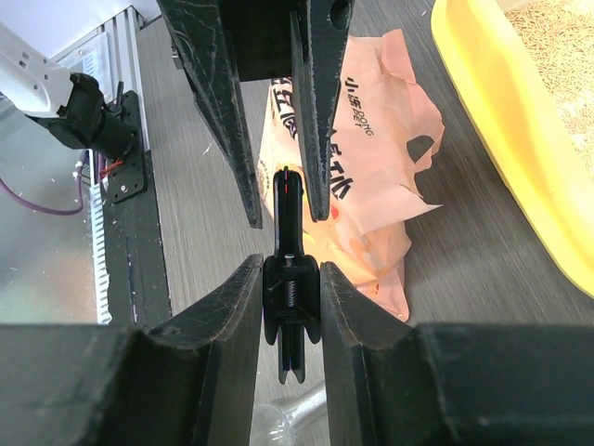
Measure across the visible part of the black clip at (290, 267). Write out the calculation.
Physical span ≈ 9.1 cm
Edge pixels: (288, 169), (293, 371)
Span in the image = √((293 - 288)² + (371 - 169)²) = 202 px
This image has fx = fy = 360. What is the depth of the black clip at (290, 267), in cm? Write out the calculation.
Depth = focal length · physical span / span in the image = 360 · 9.1 / 202 = 16.2 cm
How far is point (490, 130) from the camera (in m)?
0.309
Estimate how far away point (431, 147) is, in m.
0.287
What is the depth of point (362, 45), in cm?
34.4
